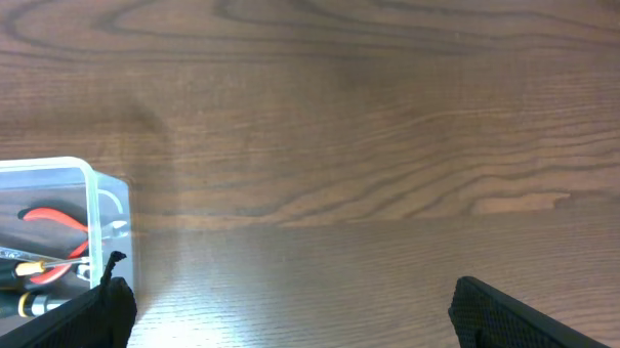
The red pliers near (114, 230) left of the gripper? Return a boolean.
True

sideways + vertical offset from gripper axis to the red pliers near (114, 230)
19.3 centimeters to the left, then 12.6 centimeters down.

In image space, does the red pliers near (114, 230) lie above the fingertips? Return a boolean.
True.

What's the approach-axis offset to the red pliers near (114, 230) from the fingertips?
23.2 centimeters.

